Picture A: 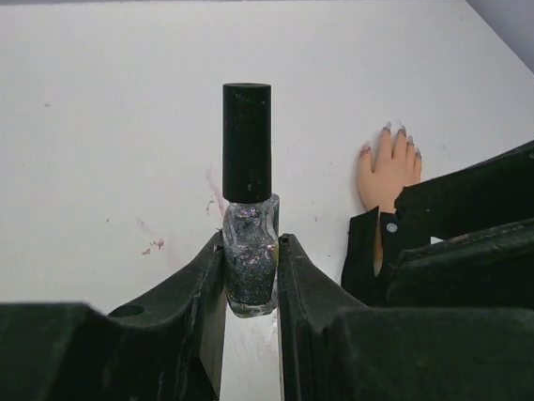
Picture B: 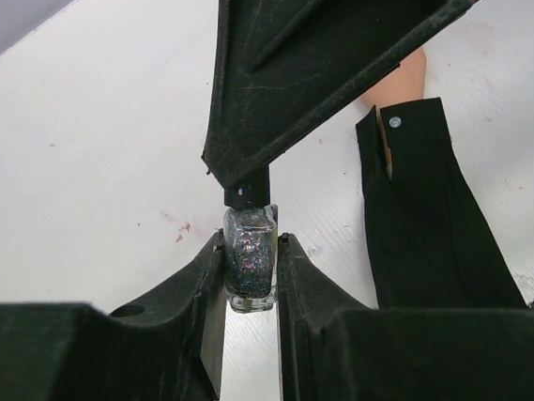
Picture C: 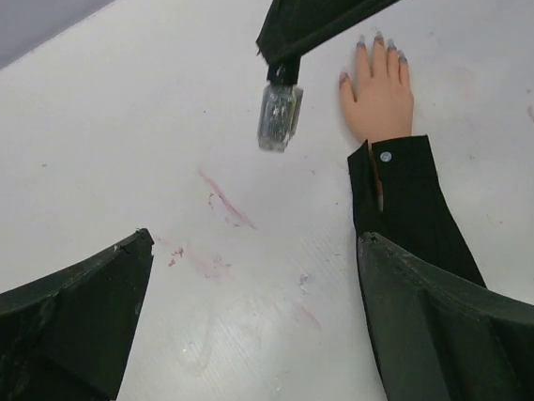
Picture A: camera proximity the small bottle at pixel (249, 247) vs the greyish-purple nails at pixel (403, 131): small bottle
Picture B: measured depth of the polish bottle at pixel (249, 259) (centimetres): 11.5
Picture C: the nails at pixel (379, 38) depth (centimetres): 49.1
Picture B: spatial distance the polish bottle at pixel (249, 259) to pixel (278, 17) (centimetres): 7.0
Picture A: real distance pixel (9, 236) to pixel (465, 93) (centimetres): 71.6
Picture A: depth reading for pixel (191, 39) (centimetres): 57.0
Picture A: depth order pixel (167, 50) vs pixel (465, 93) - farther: pixel (465, 93)
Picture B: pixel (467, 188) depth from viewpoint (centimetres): 35.0
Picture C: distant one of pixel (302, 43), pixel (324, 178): pixel (324, 178)
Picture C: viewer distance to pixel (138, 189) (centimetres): 47.0
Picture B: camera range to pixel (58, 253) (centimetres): 45.3
